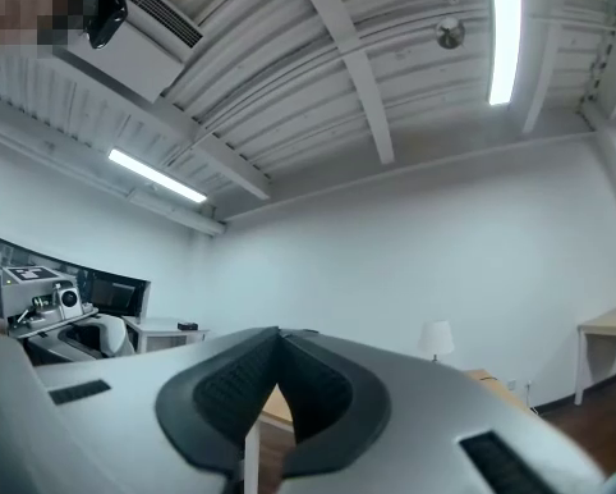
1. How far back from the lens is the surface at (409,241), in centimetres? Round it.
Roughly 179 centimetres.
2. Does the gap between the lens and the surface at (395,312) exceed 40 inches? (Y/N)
Y.
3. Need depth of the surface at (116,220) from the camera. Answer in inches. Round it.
Roughly 80 inches.
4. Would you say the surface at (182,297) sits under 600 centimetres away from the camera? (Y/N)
Y.
